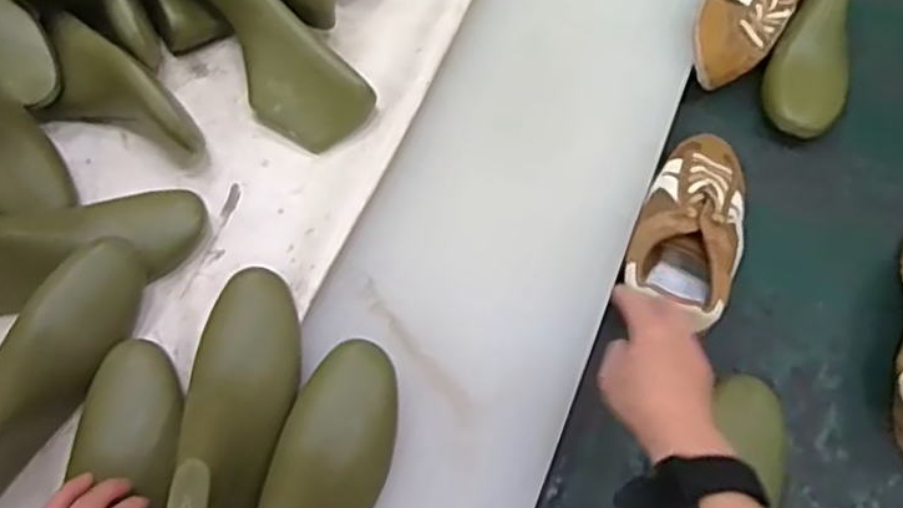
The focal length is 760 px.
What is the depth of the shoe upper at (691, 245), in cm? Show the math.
Opposite edges: (723, 139), (669, 299)
Actual size ~ 15.3 cm
Apparent size = sqrt((723 - 669)**2 + (299 - 139)**2) = 169 px
Distance from the camera = focal length * actual size / apparent size = 760 * 15.3 / 169 = 68.8 cm
